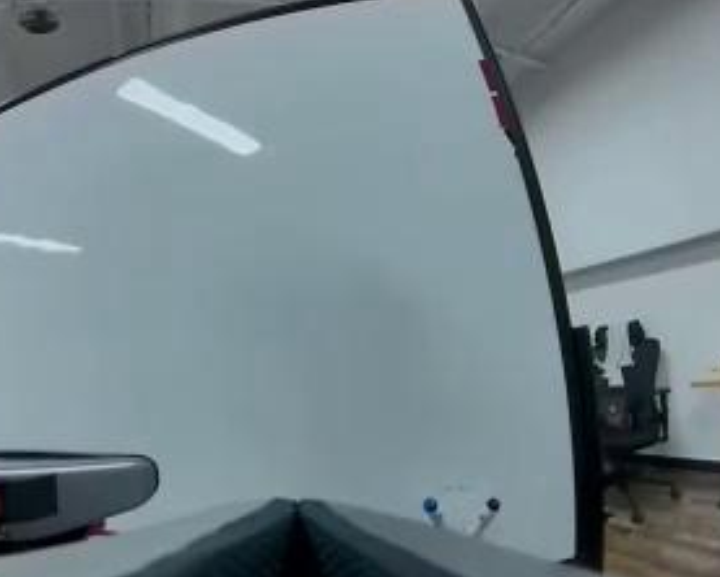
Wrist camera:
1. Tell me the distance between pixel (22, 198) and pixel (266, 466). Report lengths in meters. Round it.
0.6m
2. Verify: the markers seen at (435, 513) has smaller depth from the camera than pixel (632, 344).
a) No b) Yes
b)
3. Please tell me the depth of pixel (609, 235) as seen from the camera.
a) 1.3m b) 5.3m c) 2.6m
c)
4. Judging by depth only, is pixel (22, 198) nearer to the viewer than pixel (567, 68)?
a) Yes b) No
a)
